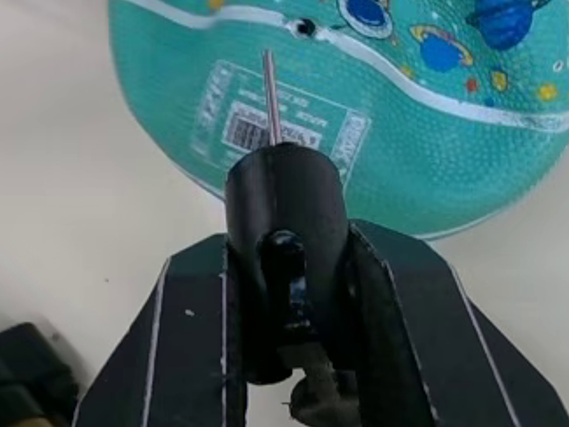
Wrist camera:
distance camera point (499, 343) ~0.070 metres
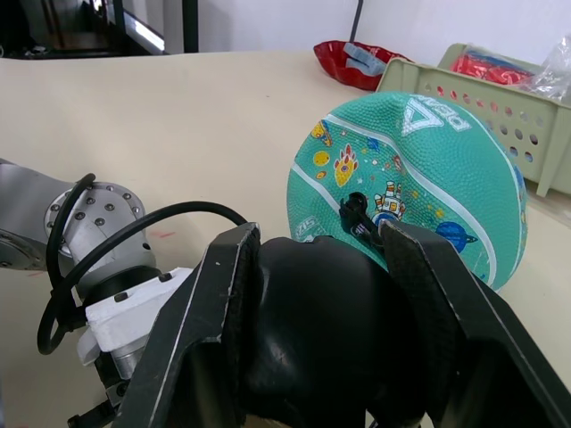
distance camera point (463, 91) ~0.461 metres
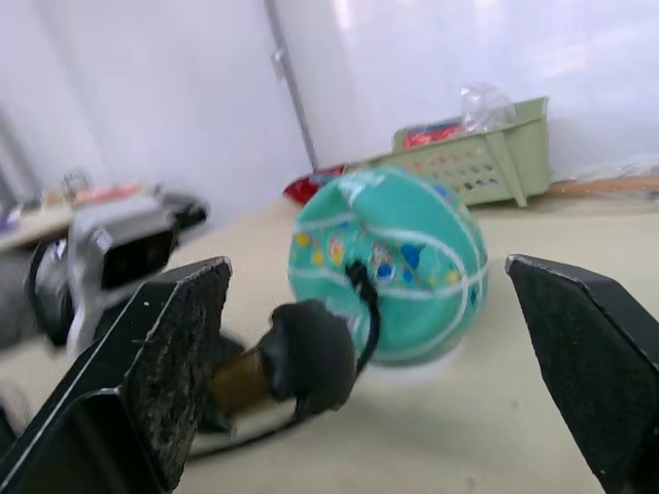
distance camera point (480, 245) ~0.308 metres
